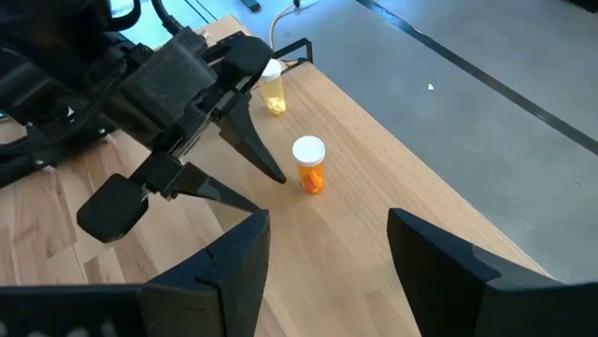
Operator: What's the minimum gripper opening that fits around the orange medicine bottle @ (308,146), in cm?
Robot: 2.2 cm
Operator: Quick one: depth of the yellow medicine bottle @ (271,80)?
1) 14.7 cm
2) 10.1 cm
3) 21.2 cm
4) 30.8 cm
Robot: 4
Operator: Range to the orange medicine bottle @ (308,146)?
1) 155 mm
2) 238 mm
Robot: 2
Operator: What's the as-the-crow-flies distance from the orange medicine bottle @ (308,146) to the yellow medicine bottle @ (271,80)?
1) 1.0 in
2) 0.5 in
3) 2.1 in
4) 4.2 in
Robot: 4
